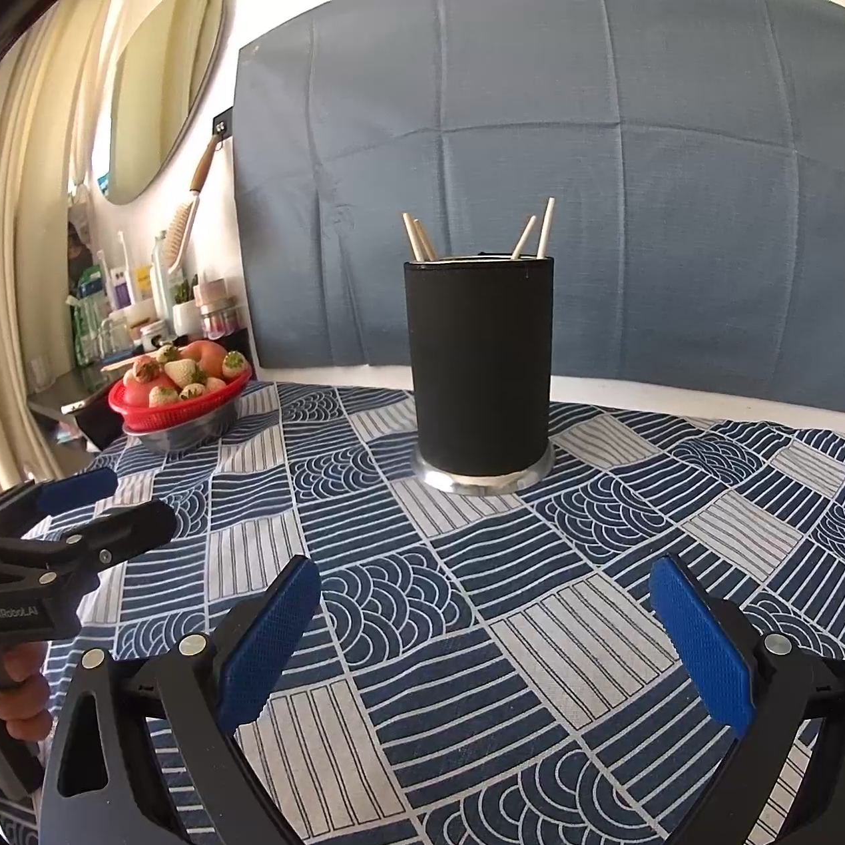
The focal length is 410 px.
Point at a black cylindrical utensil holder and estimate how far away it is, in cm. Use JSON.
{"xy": [479, 317], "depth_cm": 24.2}
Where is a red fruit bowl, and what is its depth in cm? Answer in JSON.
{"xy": [142, 419], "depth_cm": 29.8}
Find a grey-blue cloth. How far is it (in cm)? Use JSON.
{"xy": [760, 176], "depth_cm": 29.3}
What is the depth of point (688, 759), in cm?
11.4
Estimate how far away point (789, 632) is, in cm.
15.8
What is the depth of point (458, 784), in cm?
11.7
